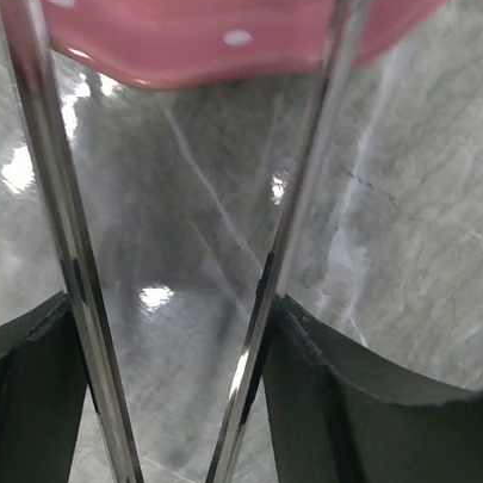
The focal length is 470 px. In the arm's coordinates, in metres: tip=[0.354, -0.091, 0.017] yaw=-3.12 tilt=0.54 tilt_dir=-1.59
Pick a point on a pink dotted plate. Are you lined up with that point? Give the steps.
Pink dotted plate: at (156, 16)
Spot straight below the gripper: (178, 279)
Gap right in the image ≈ -0.005 m
Gap up in the image ≈ 0.079 m
Image right, in the arm's axes = (cos(yaw), sin(yaw)) = (cos(-3.12), sin(-3.12)) = (-1.000, -0.022)
Image up, in the arm's axes = (-sin(yaw), cos(yaw)) = (0.022, -1.000)
Move = gap right × image right + gap up × image up = -0.005 × (-1.000, -0.022) + 0.079 × (0.022, -1.000) = (0.007, -0.079) m
Target = tip + move = (0.354, -0.091) + (0.007, -0.079) = (0.361, -0.170) m
Distance to move = √(0.007² + (-0.079)²) = 0.079 m
Lined up (within 0.02 m)? 0.079 ≥ 0.02, so no
